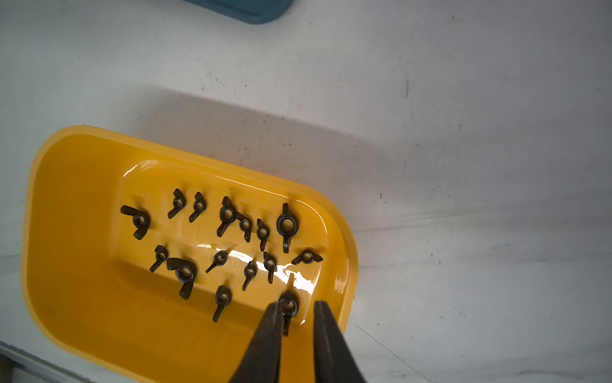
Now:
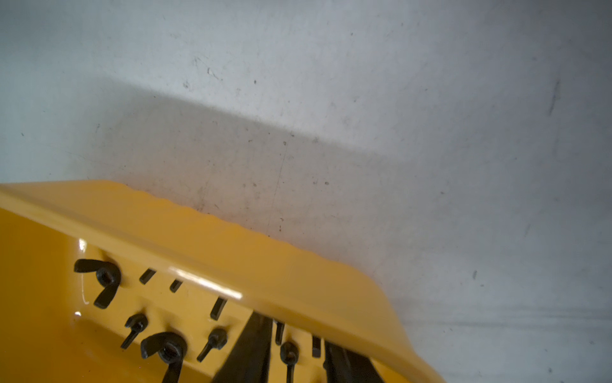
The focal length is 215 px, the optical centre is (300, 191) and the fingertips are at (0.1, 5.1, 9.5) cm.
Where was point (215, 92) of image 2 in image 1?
[221, 92]
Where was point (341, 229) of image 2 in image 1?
[300, 173]
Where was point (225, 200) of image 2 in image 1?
[227, 160]
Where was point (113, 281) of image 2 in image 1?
[145, 223]
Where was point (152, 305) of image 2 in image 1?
[173, 240]
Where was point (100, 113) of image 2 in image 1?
[143, 107]
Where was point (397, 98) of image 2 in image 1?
[327, 92]
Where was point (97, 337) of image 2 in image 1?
[126, 273]
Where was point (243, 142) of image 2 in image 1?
[238, 122]
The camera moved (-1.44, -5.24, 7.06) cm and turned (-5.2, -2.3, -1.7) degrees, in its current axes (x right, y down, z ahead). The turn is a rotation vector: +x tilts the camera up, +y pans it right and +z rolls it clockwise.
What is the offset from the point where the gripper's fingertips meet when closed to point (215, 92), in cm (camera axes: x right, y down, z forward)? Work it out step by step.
In image 1: (221, 92)
Lens distortion: small, but non-square pixels can throw off triangulation
Depth by eye ≈ 11.9 cm
Right of the camera ≈ -4.7 cm
Down from the camera ≈ -5.2 cm
From the fingertips = (right, down, depth) − fingertips = (-4.7, -5.2, 11.9) − (0.1, 5.1, 9.5) = (-4.8, -10.3, 2.4) cm
Between the fingers? no
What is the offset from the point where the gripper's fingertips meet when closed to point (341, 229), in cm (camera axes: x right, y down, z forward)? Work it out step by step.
In image 1: (300, 173)
Lens distortion: small
Corrected for the turn = (300, 173) rotated by (5.2, 2.3, 1.7) degrees = (310, 153)
Parallax in y = 153 − 229 = -76 px
Pixels from centre = 153 − 191 = -38 px
Depth = (focal length × move down − pixels from centre × move ahead) ÷ parallax = (215 × (-5.24) − (-38) × 7.06) ÷ (-76) = (-1126.6 − (-268.28)) ÷ (-76) = -858.32 ÷ (-76) = 11.3 cm
Right of the camera ≈ 2.2 cm
Down from the camera ≈ 1.8 cm
From the fingertips = (right, down, depth) − fingertips = (2.2, 1.8, 11.3) − (0.1, 5.1, 9.5) = (2.1, -3.3, 1.8) cm
Between the fingers? no
